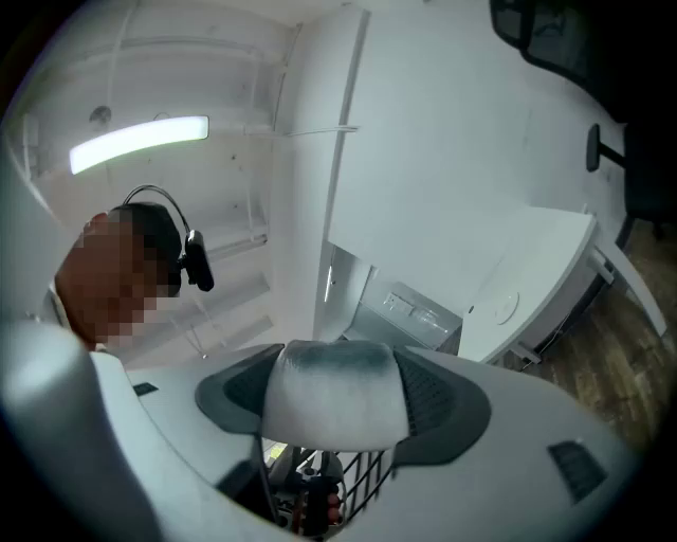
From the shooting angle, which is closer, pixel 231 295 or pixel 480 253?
pixel 480 253

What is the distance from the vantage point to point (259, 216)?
2.319 meters

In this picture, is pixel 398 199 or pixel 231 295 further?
pixel 231 295

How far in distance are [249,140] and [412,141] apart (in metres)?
1.890

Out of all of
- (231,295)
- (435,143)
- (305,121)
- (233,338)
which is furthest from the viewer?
(233,338)

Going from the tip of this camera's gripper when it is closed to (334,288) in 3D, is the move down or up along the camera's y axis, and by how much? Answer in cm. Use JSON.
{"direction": "down", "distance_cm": 54.4}

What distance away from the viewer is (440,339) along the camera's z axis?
3.496 meters

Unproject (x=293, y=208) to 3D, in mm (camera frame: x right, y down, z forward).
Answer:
(-528, -740, 1857)

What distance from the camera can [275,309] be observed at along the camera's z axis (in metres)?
3.614

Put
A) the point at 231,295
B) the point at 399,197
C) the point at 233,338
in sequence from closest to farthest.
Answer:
the point at 399,197 → the point at 231,295 → the point at 233,338

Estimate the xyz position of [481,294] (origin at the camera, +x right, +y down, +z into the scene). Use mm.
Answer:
(960, 176, 833)

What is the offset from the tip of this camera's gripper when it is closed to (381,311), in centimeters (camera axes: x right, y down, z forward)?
(129.9, 120.4, 432.1)

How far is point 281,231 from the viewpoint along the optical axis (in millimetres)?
2205

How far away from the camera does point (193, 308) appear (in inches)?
88.10

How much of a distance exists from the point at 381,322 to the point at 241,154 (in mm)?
4975

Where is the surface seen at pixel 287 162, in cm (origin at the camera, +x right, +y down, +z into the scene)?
(-58.4, -125.1, 164.5)

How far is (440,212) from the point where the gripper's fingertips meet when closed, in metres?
1.162

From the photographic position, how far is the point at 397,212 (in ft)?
3.717

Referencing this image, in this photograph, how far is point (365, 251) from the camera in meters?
1.464

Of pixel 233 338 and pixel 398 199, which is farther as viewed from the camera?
pixel 233 338

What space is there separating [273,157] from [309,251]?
1.339 metres

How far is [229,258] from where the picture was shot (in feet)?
7.437

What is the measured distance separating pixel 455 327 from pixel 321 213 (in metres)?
3.926

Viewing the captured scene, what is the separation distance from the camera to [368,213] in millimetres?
1297

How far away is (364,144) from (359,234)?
76.7 centimetres

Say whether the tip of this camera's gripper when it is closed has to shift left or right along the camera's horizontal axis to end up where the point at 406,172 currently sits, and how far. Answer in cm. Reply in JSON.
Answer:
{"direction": "right", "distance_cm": 49.9}

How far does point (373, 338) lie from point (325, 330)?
1649mm
